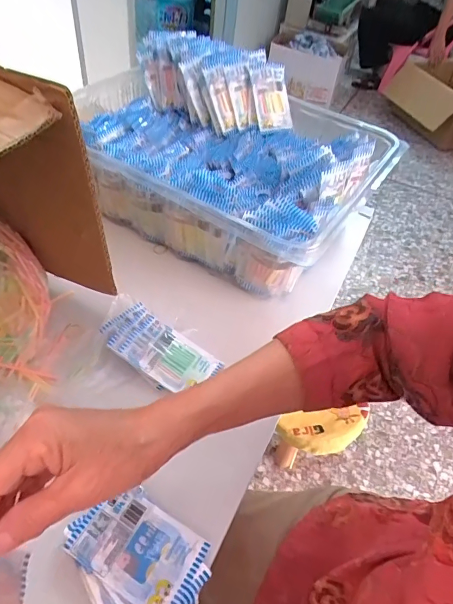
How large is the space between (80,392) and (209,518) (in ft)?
0.59

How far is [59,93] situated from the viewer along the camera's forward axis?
331 millimetres

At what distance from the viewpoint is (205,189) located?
0.53 m

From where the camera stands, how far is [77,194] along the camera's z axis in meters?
0.40

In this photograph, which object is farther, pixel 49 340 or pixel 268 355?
pixel 49 340

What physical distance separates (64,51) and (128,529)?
4.627 feet

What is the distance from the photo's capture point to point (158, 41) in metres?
0.68

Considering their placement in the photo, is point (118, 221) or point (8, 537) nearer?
point (8, 537)

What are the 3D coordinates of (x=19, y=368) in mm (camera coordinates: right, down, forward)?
(-218, 70, 448)

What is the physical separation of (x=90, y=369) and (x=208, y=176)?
275 mm

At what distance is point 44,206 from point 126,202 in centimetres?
16.0

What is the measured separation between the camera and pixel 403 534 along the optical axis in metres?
0.37

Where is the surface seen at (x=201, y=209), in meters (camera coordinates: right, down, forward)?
(-0.028, -0.105, 0.481)

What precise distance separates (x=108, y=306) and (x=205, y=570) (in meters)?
0.31

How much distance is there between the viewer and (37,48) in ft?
4.38

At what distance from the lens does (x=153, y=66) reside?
0.68 metres

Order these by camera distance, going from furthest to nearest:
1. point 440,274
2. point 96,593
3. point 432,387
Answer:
point 440,274 → point 96,593 → point 432,387

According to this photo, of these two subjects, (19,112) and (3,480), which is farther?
(19,112)

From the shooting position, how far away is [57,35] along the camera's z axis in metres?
1.27

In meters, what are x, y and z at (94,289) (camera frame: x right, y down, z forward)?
(-0.160, -0.016, 0.516)

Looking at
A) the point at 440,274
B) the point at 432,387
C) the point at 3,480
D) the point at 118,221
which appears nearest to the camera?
the point at 3,480

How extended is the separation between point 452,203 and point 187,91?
2.09 m

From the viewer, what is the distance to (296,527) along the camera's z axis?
0.47 m
